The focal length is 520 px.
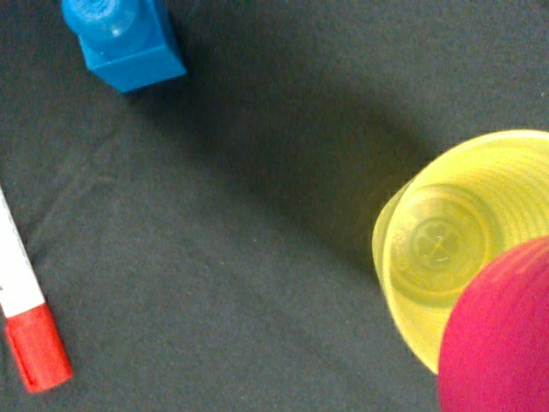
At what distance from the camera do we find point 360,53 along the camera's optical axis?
0.230 metres

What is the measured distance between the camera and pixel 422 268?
0.744ft

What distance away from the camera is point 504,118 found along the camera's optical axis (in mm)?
229

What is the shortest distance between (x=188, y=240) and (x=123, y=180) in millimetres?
39

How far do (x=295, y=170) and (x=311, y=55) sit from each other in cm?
5.1

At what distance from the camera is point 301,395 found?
232 millimetres

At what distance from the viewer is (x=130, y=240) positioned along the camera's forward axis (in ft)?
0.767

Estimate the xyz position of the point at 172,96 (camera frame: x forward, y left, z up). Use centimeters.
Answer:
(23.3, 4.6, 4.9)

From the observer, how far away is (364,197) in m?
0.230

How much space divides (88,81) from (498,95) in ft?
0.591

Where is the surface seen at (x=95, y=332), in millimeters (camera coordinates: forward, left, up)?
(234, 80, -56)

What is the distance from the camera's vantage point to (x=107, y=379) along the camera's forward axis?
234 millimetres

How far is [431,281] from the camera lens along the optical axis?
0.743 feet

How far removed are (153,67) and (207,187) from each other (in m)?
0.055

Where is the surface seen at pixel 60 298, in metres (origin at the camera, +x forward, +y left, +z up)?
(0.235, 0.096, -0.041)

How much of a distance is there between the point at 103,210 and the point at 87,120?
0.134 feet

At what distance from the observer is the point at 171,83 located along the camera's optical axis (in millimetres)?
233

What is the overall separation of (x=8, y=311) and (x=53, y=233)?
0.037 metres
